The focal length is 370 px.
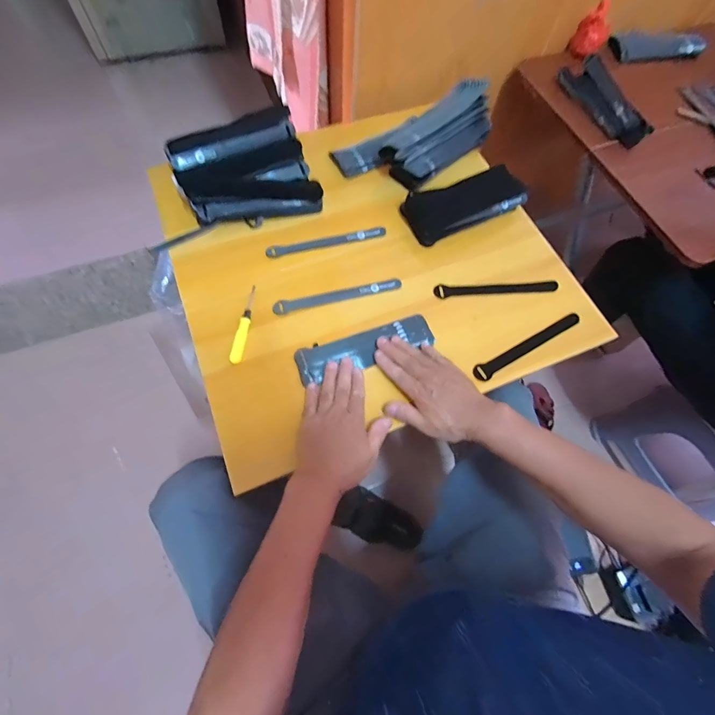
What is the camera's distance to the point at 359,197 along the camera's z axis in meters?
0.652

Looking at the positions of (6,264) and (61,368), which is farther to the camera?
(6,264)

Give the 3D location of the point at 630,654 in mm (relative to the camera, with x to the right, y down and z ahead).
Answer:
(210, 228, 281)

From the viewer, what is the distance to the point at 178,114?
1671 millimetres

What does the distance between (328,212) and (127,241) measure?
2251mm

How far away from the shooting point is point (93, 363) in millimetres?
1026

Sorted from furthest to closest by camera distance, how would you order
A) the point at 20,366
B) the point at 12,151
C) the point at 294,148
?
the point at 12,151, the point at 20,366, the point at 294,148

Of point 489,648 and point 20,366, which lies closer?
point 489,648

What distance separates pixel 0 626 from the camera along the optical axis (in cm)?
81.6

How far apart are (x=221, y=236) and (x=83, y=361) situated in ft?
2.359

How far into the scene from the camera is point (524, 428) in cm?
42.9

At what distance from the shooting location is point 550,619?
0.350 metres

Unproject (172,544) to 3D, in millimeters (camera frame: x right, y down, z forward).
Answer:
(-218, 220, 432)

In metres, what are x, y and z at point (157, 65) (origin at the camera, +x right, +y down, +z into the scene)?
(-0.831, -1.214, 1.528)

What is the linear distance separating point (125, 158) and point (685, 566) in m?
2.819

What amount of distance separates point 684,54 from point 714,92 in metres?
0.138

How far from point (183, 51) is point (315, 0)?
48.68 inches

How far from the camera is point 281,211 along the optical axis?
2.020 feet

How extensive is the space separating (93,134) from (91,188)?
0.929 ft

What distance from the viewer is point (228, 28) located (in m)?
1.472

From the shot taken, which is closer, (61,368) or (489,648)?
(489,648)

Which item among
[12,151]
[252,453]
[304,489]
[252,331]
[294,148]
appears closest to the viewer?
[304,489]

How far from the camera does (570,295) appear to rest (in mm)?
592
